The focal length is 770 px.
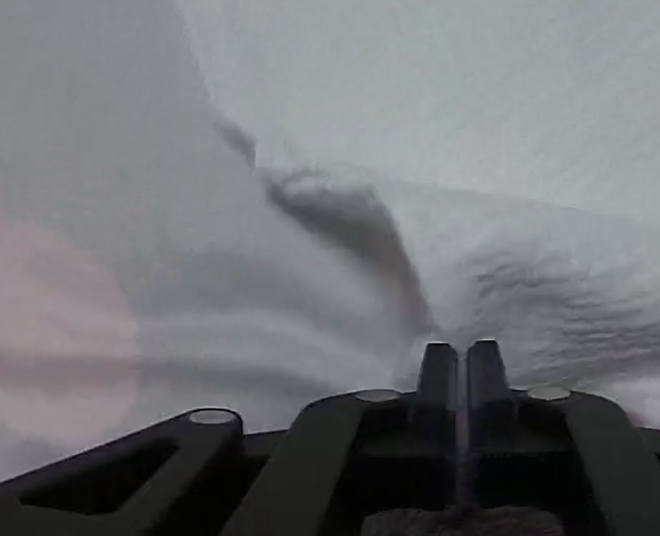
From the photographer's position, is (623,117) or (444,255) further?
(623,117)

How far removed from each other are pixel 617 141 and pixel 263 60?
0.107 metres

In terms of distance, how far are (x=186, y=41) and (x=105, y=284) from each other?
0.245 feet

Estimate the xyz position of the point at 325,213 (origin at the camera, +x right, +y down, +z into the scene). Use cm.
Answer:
(-0.1, -1.5, 21.0)

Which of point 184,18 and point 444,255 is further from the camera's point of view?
point 184,18

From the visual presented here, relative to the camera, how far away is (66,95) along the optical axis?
8.50 inches

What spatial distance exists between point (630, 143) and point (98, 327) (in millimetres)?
166

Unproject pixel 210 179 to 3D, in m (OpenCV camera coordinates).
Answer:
(-0.035, -0.025, 0.214)

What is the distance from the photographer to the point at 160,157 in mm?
214

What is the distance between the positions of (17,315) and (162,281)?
48 mm

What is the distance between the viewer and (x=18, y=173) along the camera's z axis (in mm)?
216

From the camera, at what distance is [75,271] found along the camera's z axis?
216 mm

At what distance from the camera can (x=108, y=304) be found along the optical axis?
21.5cm

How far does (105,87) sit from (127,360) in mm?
80

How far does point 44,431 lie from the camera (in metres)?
0.212

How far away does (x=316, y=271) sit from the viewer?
21.3 cm

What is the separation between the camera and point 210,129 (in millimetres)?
214

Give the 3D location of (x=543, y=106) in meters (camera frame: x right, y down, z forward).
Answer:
(0.062, -0.047, 0.208)

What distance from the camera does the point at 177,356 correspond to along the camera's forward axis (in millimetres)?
216

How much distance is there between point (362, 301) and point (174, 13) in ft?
0.333

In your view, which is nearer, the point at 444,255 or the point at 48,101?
the point at 444,255
